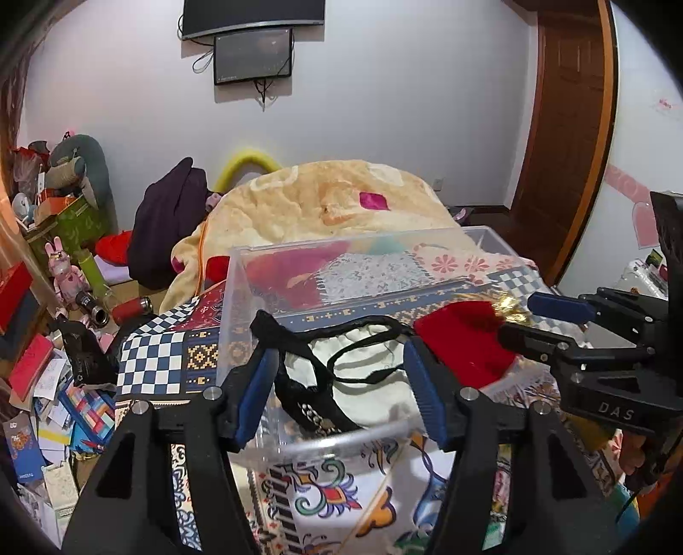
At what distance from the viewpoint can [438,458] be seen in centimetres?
14.9

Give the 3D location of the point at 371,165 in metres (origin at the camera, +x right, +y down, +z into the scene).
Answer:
(0.094, -0.351, 0.787)

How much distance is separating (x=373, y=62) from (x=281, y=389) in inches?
63.55

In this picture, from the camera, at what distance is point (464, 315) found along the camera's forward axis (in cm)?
19.7

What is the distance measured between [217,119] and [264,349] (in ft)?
4.800

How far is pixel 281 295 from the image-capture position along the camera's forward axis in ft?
0.795

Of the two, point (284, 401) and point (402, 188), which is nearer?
point (284, 401)

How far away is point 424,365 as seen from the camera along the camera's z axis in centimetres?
9.2

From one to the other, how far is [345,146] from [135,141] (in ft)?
4.128

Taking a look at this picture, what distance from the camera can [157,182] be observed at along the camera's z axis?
72.5cm

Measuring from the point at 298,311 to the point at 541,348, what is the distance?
210 millimetres

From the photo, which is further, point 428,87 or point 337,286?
point 428,87

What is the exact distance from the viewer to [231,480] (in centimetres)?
4.7

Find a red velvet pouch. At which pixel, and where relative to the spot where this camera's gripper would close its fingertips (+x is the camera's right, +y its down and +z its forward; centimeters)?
(465,342), offset (9.4, 1.6, 4.8)

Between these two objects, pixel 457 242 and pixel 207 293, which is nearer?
pixel 457 242

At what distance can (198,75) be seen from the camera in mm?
904

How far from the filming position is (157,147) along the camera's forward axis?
1058mm

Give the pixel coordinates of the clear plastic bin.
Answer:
[238,273]

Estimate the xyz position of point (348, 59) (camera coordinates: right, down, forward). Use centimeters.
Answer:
(3.7, -118.6, 107.6)

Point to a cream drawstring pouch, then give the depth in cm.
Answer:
(371, 375), 17.4 cm
